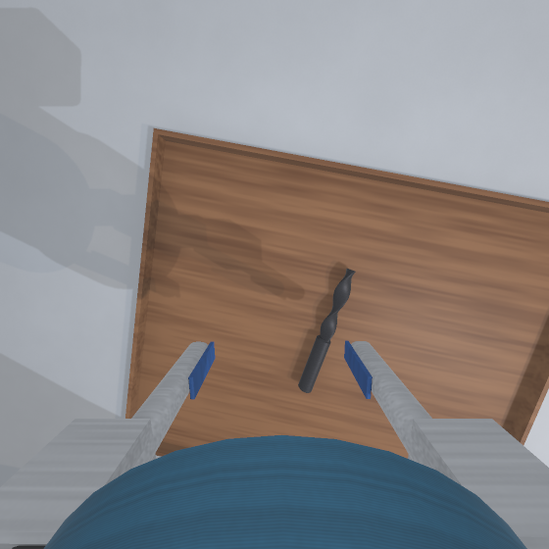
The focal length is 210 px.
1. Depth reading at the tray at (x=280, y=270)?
6.2 inches
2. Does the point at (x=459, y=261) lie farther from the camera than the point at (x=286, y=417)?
no
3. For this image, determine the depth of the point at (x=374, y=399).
6.6 inches
